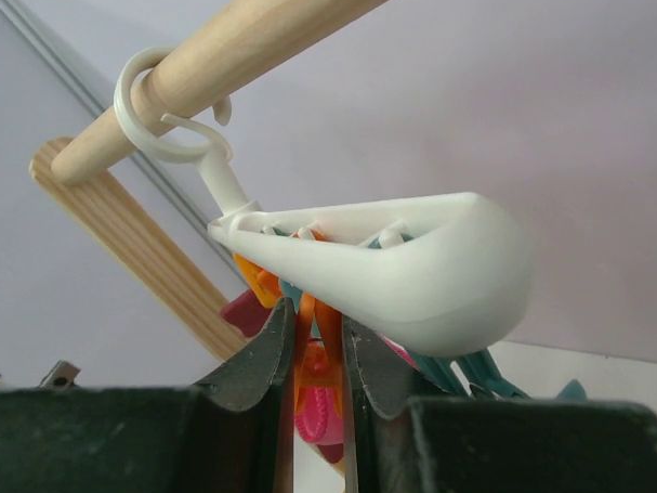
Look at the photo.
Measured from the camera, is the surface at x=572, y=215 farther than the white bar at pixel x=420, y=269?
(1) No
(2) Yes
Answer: 2
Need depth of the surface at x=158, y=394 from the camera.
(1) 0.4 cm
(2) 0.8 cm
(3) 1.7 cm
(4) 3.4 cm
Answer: 4
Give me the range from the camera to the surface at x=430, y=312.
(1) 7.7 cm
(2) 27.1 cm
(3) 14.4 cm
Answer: 1
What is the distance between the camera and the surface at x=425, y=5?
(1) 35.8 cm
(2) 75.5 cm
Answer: 1
